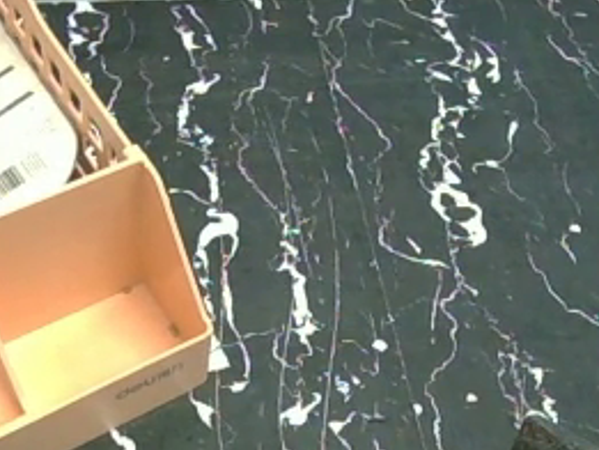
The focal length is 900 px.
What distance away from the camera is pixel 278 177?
485mm

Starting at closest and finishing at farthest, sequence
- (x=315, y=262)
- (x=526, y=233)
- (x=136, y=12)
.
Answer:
(x=315, y=262) < (x=526, y=233) < (x=136, y=12)

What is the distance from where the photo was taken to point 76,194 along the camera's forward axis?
0.354 meters

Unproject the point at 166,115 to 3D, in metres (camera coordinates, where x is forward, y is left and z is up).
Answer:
(0.504, 0.074, 0.059)

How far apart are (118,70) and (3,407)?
231mm

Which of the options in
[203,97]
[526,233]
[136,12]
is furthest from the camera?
[136,12]

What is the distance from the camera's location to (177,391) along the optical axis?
392mm

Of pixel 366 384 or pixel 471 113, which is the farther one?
pixel 471 113

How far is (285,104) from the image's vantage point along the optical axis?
520 mm

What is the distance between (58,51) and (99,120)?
0.041 m

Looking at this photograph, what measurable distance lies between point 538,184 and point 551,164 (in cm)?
1.9

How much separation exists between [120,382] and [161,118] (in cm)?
19.0

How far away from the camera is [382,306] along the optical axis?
44.2 centimetres

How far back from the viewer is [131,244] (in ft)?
1.309

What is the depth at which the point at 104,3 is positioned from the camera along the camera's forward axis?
1.822 ft

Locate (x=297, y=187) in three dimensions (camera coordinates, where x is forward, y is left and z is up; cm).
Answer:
(48.3, 0.2, 1.9)

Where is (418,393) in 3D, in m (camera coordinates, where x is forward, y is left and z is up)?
(0.414, -0.055, -0.078)

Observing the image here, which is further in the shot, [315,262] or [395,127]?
[395,127]

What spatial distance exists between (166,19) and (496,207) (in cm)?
22.6

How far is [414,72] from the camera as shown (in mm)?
550

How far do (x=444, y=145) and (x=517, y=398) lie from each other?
6.23 inches

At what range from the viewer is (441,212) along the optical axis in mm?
484

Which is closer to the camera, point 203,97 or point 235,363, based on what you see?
point 235,363
